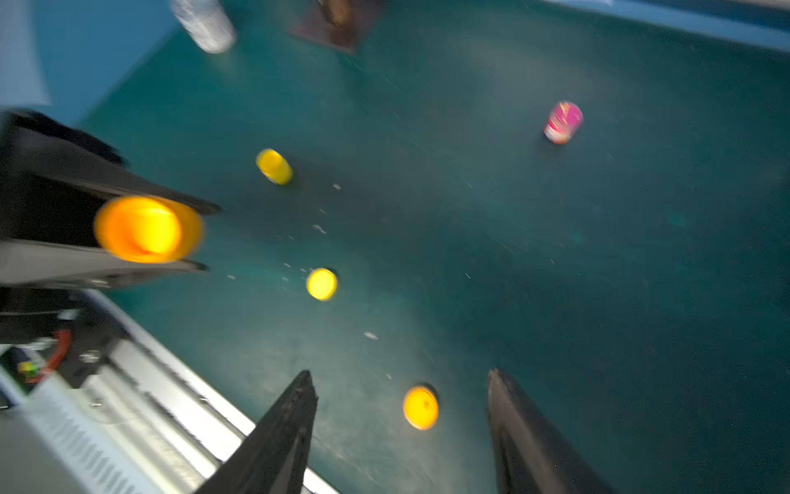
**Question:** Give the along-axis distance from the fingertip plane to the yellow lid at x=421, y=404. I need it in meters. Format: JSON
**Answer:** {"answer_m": 0.12}

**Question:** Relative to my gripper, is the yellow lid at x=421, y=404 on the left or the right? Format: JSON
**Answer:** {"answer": "right"}

